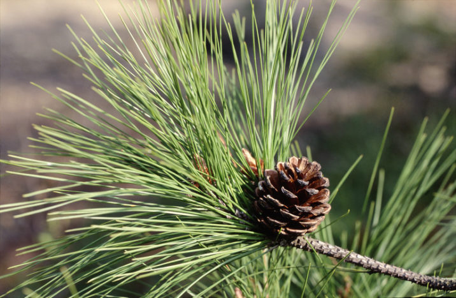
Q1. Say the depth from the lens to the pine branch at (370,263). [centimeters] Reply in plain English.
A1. About 31.9 cm from the camera.

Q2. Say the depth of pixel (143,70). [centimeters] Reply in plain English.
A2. About 32.1 cm from the camera.

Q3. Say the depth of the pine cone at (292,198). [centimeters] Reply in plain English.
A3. About 31.5 cm from the camera.

